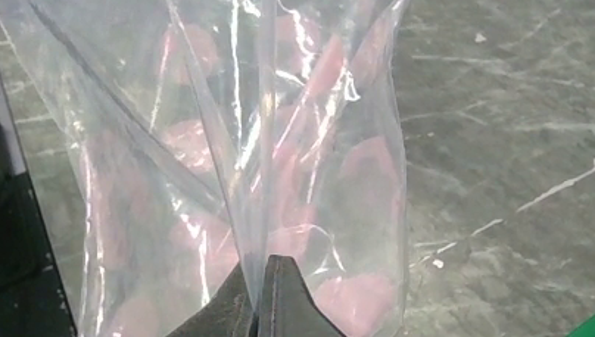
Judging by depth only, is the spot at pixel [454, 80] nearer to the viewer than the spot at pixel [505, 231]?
No.
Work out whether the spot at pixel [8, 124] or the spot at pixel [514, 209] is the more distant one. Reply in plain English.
Farther: the spot at pixel [8, 124]
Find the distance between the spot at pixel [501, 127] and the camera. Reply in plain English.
Its depth is about 54.4 cm.
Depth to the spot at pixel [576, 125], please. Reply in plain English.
I'd say 53.6 cm.
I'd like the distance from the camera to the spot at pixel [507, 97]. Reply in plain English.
Estimated at 56.5 cm.
